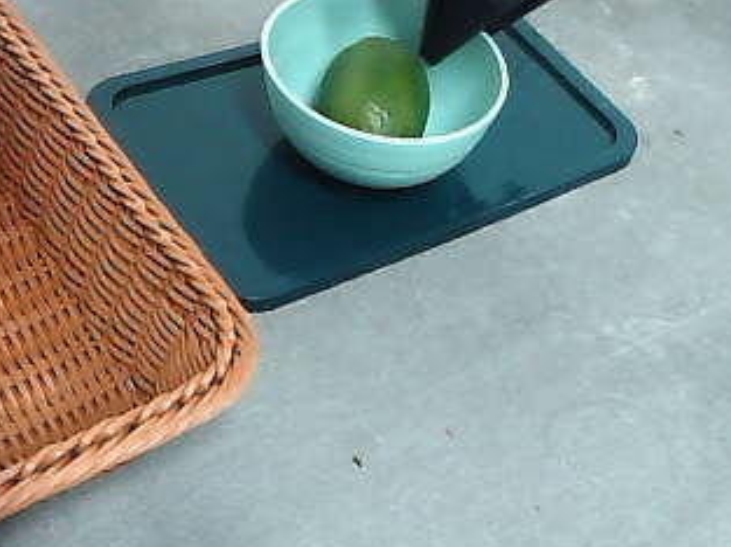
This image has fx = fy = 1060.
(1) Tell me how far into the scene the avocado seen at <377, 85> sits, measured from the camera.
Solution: 50.5 centimeters
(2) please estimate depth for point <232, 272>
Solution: 47.7 centimeters
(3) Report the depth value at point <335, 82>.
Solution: 51.5 centimeters
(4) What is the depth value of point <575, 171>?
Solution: 56.0 centimeters
